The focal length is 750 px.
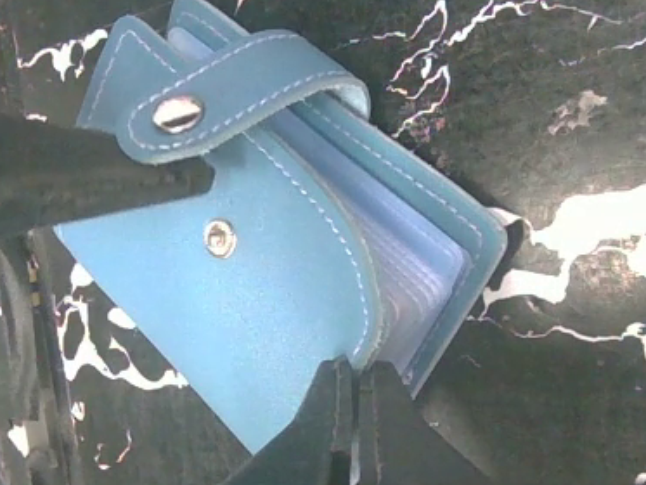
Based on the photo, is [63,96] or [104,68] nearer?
[104,68]

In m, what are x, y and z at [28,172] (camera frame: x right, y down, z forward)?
(-0.049, -0.012, 0.129)

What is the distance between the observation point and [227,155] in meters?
0.16

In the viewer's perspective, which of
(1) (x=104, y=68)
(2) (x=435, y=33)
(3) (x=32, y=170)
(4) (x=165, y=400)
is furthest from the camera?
(4) (x=165, y=400)

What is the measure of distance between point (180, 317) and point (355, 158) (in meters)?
0.06

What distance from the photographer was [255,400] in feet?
0.55

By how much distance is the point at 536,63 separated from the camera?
142mm

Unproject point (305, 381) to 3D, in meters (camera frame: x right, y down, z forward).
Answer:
(-0.003, 0.029, 0.155)

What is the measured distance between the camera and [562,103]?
5.50 inches

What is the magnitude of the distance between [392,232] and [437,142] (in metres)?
0.02

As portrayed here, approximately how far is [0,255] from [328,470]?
21.2 centimetres

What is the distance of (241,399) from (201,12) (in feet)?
0.30

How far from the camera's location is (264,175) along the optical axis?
0.15 metres

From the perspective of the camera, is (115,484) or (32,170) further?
(115,484)

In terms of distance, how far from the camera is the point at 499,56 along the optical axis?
147 mm

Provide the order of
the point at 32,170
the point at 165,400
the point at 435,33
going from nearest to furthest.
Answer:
the point at 32,170, the point at 435,33, the point at 165,400

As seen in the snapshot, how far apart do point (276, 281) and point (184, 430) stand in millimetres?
80

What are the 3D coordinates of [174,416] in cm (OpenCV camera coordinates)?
(-4.3, 5.0, 21.7)

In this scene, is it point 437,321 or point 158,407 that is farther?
point 158,407

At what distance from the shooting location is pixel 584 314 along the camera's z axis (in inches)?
5.55

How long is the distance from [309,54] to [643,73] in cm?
6.5

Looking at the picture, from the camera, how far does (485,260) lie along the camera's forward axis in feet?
0.48

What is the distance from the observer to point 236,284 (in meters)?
0.16
